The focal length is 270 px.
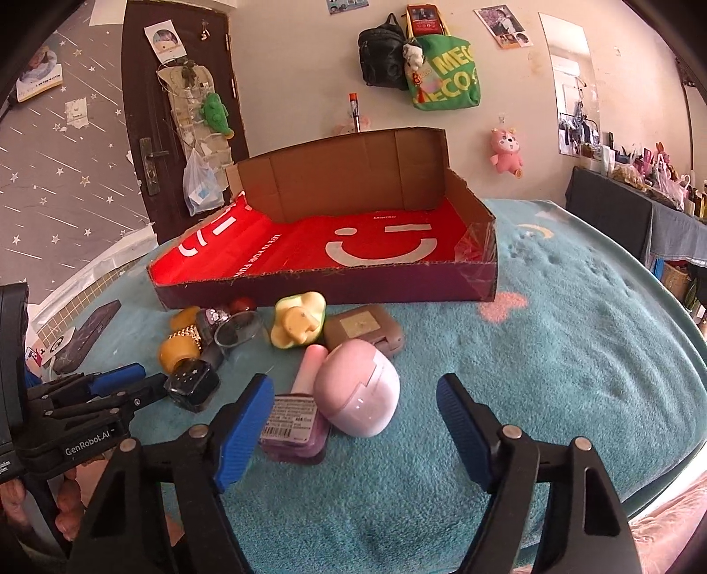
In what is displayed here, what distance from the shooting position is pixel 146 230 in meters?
0.752

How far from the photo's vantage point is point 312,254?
0.319m

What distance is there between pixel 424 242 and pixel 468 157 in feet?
3.785

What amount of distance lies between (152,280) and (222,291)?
0.113 m

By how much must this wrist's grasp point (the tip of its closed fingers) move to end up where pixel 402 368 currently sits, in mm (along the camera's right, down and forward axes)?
(30, 3, 39)

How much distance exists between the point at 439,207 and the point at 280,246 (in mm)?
253

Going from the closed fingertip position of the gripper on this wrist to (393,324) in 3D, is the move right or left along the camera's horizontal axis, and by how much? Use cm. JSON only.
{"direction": "right", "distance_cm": 2.5}

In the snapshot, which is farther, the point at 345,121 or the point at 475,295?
the point at 345,121

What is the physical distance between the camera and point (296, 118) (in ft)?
3.888

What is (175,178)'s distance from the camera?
897 mm

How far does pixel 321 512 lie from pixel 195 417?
4.28 inches

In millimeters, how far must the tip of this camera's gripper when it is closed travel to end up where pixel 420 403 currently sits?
43

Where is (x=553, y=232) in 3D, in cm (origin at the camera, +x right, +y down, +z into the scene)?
(29.4, -11.0, 31.1)

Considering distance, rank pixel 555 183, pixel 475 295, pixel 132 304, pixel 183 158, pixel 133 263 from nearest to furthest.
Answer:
pixel 475 295
pixel 132 304
pixel 133 263
pixel 183 158
pixel 555 183

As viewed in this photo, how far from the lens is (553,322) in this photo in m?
0.171

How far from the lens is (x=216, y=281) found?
0.734 ft

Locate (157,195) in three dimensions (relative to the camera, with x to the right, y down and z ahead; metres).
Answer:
(-0.805, -0.454, 0.824)

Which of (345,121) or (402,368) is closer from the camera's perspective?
(402,368)

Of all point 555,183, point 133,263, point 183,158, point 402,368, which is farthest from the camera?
point 555,183

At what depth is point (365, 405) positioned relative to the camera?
12.0 centimetres

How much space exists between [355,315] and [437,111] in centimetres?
132.0

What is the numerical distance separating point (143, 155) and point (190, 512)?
1.223 m

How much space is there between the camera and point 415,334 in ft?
0.626

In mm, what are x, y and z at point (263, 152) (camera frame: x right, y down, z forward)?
(-530, -900, 1338)

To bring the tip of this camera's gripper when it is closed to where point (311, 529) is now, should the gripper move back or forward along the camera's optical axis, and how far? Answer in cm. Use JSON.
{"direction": "back", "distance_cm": 3.7}

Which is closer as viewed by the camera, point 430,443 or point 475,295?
point 430,443

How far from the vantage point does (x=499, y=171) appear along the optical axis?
3.490 ft
